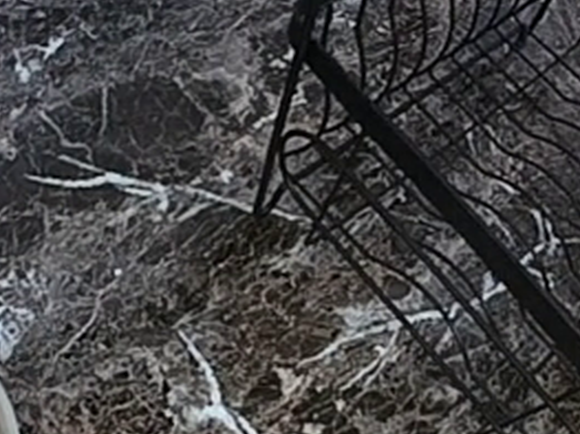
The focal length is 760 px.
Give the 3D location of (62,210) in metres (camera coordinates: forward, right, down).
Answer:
(0.403, -0.124, -0.002)

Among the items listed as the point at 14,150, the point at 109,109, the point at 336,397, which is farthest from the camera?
the point at 109,109

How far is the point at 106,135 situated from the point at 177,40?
0.089m

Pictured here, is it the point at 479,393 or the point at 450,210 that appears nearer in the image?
the point at 450,210

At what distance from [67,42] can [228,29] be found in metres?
0.108

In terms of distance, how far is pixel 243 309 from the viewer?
1.314ft

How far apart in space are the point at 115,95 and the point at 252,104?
85 millimetres

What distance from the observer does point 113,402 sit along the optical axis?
1.179 ft

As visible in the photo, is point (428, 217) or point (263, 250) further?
point (428, 217)

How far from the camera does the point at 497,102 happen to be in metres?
0.516

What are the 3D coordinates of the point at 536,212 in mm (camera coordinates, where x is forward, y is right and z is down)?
(477, 161, 0)

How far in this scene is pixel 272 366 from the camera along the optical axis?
388mm

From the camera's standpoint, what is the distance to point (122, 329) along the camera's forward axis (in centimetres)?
37.9

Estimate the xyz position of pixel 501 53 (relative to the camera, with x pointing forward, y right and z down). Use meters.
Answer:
(0.542, 0.160, -0.118)

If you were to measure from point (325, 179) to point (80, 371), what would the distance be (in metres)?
0.183

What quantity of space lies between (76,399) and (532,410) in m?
0.240

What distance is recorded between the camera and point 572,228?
47.7 cm

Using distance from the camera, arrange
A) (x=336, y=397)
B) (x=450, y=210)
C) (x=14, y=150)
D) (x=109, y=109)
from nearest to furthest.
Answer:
1. (x=450, y=210)
2. (x=336, y=397)
3. (x=14, y=150)
4. (x=109, y=109)

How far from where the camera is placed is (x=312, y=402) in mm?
383

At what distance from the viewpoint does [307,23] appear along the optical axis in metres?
0.297

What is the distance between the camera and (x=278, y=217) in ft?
1.418

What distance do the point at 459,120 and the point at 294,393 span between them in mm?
224
